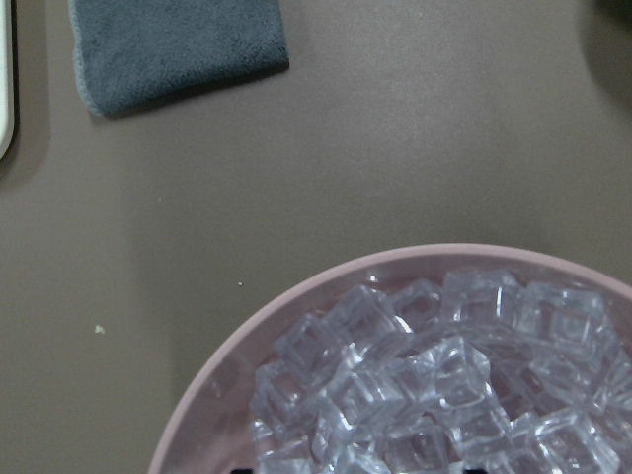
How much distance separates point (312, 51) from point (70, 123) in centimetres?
15.4

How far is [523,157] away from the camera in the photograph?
9.52 inches

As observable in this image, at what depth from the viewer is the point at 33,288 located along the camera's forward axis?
0.27 m

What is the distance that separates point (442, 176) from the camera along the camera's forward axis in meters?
0.25

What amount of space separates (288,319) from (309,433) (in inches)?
2.06

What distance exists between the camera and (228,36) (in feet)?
0.85

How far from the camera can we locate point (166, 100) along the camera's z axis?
0.896 ft

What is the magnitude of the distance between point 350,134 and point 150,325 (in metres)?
0.15

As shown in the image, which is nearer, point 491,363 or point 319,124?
point 491,363

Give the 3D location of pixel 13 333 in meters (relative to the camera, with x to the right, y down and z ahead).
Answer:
(-0.177, 0.057, 0.265)

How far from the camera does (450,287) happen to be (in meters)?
0.16

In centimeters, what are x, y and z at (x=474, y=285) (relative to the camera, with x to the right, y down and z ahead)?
(5.4, 1.7, 15.7)

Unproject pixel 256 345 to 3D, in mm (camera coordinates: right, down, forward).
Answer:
(-21, 38, 159)

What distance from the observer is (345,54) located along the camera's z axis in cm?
26.3

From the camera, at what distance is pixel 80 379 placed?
0.838 feet

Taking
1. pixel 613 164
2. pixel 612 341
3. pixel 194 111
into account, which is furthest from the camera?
pixel 194 111

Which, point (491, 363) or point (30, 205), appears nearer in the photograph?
point (491, 363)

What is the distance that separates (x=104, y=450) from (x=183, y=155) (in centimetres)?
16.9

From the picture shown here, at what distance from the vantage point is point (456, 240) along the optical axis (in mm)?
241

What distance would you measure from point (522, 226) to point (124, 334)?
0.22 metres

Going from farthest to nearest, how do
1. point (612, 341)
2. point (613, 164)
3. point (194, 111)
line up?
point (194, 111), point (613, 164), point (612, 341)

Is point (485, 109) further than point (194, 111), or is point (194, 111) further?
point (194, 111)

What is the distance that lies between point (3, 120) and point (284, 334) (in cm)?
23.2
